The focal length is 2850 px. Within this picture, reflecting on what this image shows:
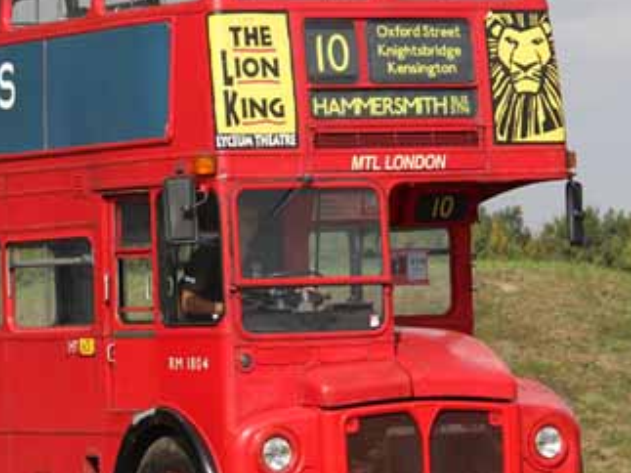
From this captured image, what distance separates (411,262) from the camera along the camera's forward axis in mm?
19182

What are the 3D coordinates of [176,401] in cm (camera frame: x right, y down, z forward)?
(-89, 106, 1822)

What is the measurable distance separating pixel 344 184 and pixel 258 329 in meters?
1.11

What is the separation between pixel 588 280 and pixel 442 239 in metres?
18.5

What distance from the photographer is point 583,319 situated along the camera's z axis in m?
36.0

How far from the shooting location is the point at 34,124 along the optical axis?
64.8 feet

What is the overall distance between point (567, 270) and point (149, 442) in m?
20.4

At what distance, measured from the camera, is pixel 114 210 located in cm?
1902

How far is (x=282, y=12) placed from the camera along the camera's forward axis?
58.7ft

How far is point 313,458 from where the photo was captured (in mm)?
17564

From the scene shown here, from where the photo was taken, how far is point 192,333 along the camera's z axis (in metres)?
18.1

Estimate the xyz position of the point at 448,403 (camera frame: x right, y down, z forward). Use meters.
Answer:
(0.83, 1.05, 17.90)

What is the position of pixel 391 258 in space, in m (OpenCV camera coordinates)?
(0.50, 0.15, 18.80)

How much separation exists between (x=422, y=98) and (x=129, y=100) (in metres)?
1.93

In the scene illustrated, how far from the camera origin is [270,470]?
17442 millimetres

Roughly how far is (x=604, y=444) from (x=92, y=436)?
13.0m

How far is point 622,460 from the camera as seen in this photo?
31018mm

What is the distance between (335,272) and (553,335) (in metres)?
17.2
